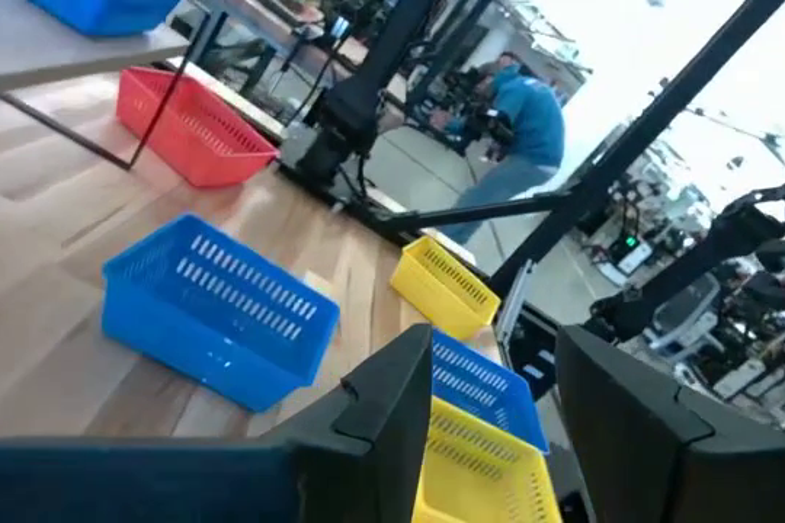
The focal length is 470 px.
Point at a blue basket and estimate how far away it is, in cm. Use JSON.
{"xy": [210, 310], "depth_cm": 41.0}
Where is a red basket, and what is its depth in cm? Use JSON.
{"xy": [205, 143], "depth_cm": 51.2}
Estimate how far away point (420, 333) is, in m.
0.10
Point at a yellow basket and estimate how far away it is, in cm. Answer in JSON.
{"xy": [438, 285], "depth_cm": 64.5}
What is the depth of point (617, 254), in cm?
352.9
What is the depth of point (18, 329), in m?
0.29
